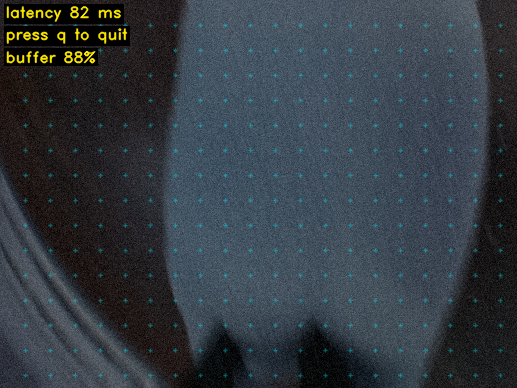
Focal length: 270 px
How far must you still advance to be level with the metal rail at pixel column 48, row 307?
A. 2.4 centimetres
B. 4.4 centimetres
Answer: A
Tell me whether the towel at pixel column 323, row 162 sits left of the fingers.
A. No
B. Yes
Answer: A
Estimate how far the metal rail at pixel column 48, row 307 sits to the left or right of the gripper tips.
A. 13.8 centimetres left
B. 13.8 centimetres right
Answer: A
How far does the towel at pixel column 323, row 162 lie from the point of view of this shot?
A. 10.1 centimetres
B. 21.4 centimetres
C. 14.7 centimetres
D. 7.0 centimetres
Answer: D
